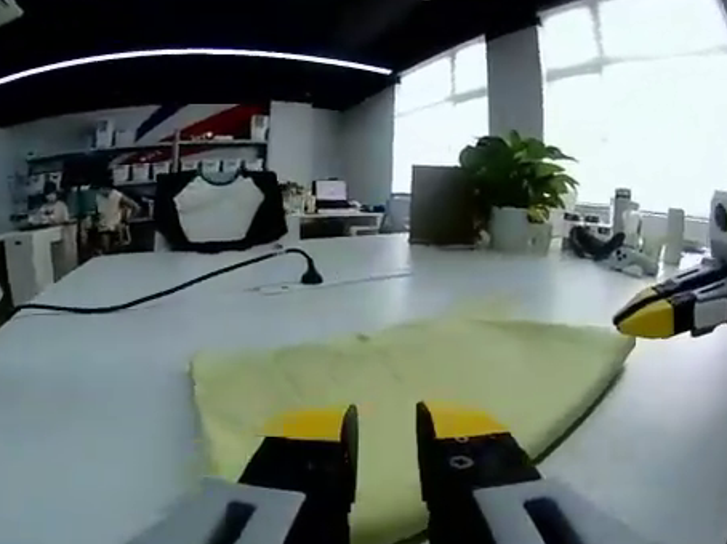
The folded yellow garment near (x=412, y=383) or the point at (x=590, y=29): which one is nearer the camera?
the folded yellow garment near (x=412, y=383)

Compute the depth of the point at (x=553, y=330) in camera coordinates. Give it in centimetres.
around 29.0 centimeters

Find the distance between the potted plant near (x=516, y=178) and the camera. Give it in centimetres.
around 85.1 centimeters

